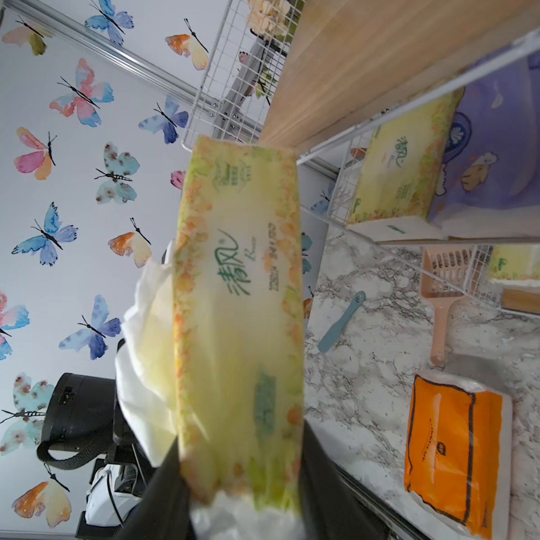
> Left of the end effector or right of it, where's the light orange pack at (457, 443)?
Right.
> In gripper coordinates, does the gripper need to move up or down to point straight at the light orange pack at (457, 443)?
Down.
